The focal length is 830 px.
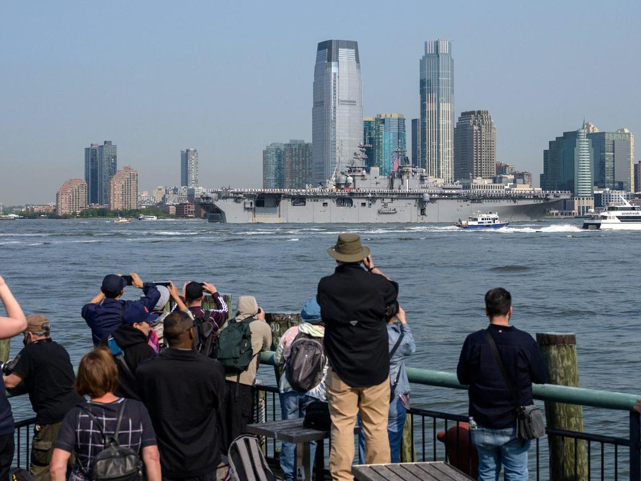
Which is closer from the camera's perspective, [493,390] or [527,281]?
[493,390]

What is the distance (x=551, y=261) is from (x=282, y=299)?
22.9m

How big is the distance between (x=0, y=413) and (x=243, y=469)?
140cm

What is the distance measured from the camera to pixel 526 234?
79.7 metres

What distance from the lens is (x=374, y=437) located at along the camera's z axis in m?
4.87

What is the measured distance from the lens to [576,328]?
2065 cm

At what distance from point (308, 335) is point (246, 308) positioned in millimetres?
816

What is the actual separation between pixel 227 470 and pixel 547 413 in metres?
2.18

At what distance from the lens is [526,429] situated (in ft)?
15.1

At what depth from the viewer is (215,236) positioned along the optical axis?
75.6 metres

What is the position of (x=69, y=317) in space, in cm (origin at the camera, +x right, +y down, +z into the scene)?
(-676, 207, 2210)

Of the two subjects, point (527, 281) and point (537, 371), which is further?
point (527, 281)

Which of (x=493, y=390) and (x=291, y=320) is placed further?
(x=291, y=320)

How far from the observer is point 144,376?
14.3 feet

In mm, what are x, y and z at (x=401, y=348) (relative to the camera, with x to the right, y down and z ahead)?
(509, 680, 5242)

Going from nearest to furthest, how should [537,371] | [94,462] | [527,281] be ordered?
1. [94,462]
2. [537,371]
3. [527,281]

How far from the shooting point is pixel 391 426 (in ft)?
17.7

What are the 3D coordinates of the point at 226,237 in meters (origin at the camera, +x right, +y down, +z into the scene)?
(-8.26, -0.24, 72.85)

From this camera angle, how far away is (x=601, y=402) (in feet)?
15.5

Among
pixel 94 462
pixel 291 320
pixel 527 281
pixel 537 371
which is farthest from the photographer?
pixel 527 281

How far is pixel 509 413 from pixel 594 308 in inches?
847

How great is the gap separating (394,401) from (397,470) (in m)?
1.04

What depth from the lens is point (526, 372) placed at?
15.3 feet
